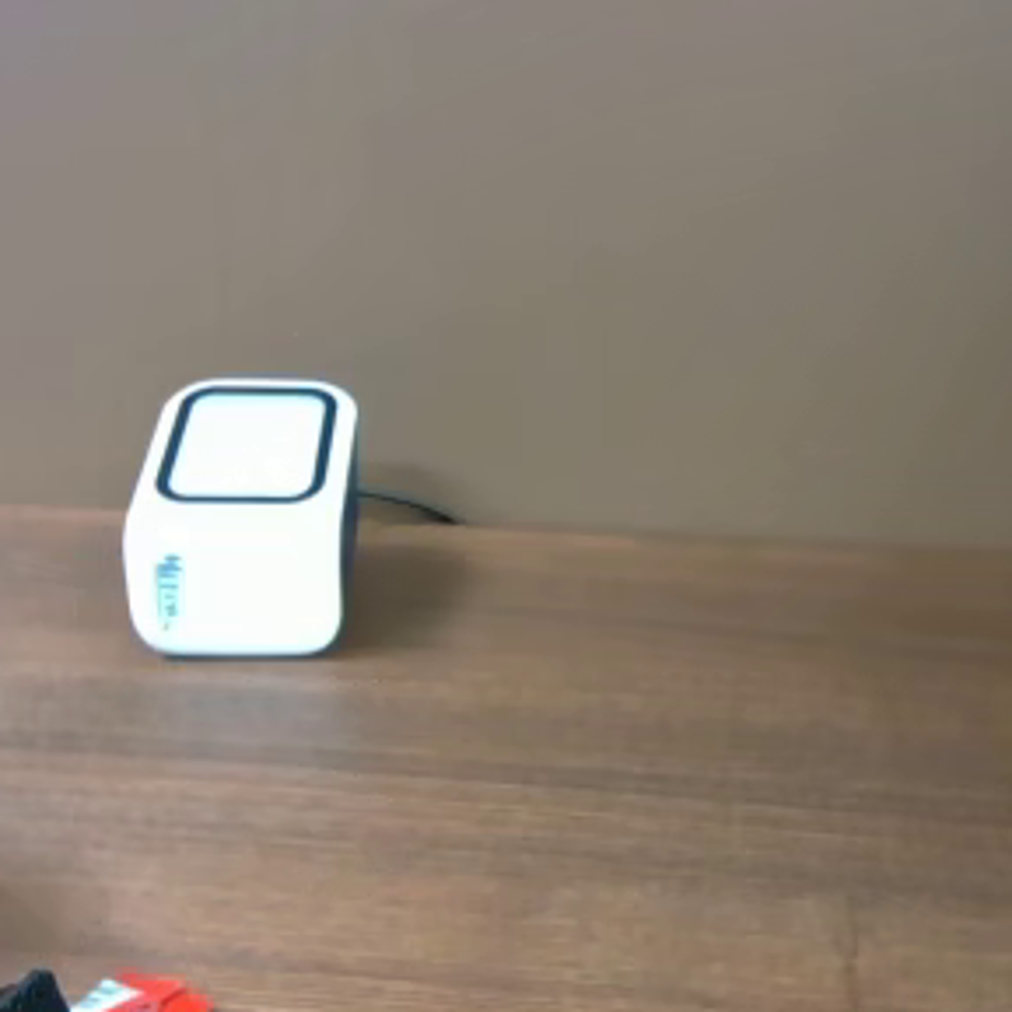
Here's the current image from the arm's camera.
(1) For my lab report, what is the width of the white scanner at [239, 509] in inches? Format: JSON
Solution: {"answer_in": 3.7}
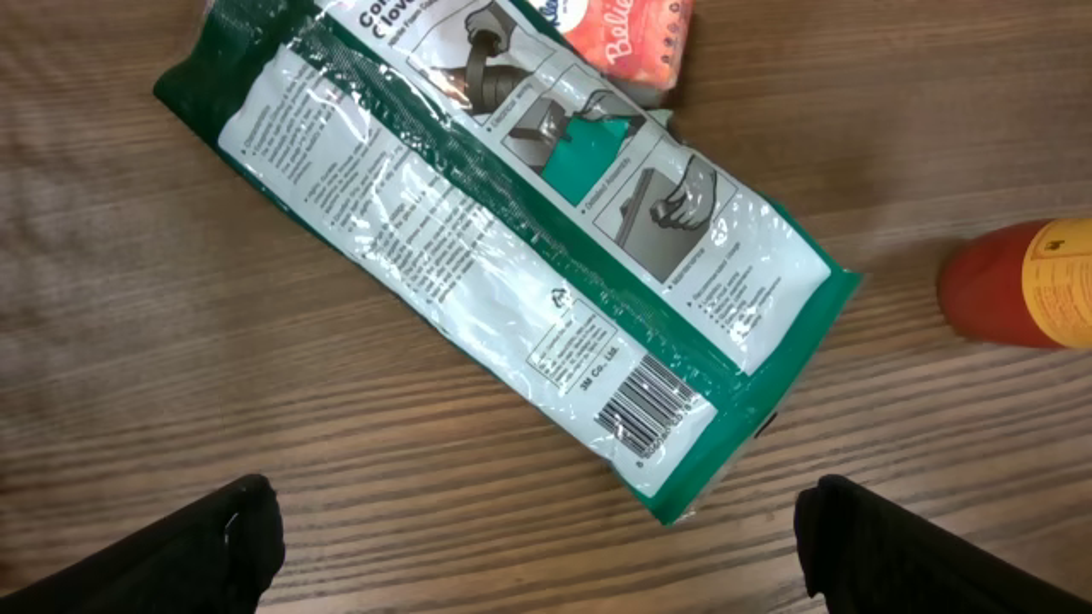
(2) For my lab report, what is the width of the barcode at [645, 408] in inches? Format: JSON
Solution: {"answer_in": 1.4}
